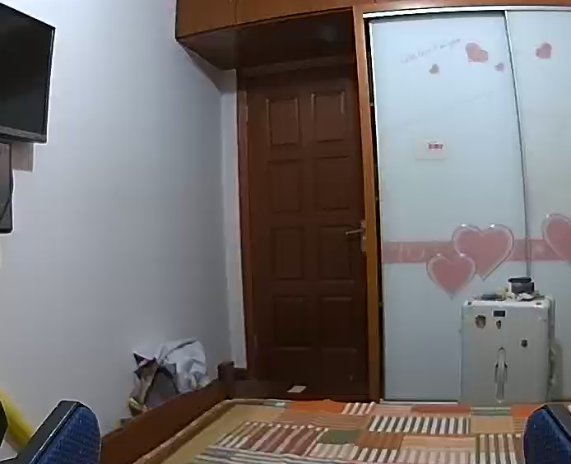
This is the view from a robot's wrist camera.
Depth ordering question: the surface at (x=274, y=413) in front of the surface at (x=163, y=273) relative to the camera?
A) Yes
B) No
Answer: A) Yes
By what amount is the surface at (x=541, y=205) deeper than the surface at (x=48, y=258)?
A) 1.3 feet
B) 0.7 feet
C) 0.4 feet
Answer: A) 1.3 feet
Say which is nearer to the lens: the surface at (x=1, y=44) or the surface at (x=508, y=219).
A) the surface at (x=508, y=219)
B) the surface at (x=1, y=44)
Answer: B) the surface at (x=1, y=44)
Please report the distance between the lens and the surface at (x=521, y=281).
A) 30.8 feet
B) 14.1 feet
C) 6.4 feet
Answer: C) 6.4 feet
Taking depth into account, what's the distance between the surface at (x=163, y=273) and the surface at (x=541, y=205)?
A) 4.4 feet
B) 6.1 feet
Answer: B) 6.1 feet
